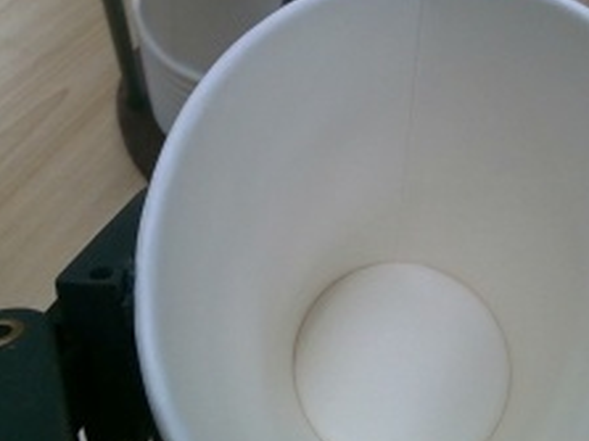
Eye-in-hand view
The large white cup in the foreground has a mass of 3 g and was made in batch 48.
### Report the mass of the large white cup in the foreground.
3 g

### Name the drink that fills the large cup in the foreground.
There is no drink in the large foreground cup; it is empty.

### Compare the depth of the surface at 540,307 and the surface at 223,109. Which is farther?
the surface at 540,307

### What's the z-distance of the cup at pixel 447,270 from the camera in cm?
12.3 cm

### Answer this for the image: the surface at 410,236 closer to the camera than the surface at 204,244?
no

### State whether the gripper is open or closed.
It can't be told from this photo, as only some dark mechanical parts show at the left edge.

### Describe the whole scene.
A large white cup fills most of the view, seen from above so that its empty inside and round bottom show. Dark mechanical parts are at the lower left, and another white cup-like object stands behind at the upper left. The surface beneath is light wood grain.

